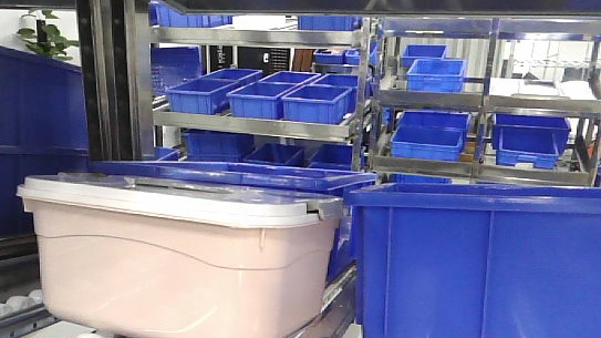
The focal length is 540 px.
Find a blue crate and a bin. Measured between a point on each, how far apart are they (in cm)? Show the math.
Blue crate: pixel (500, 276), depth ≈ 55.8 cm
Bin: pixel (174, 265), depth ≈ 50.6 cm
Gap in the image plane ≈ 32.2 cm
Depth gap = 55.8 - 50.6 = 5.2 cm
Straight-line distance = √(gap in the image plane² + depth gap²) = √(32.2² + 5.2²) = 32.6 cm
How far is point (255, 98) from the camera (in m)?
2.022
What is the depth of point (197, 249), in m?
0.491
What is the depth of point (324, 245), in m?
0.586
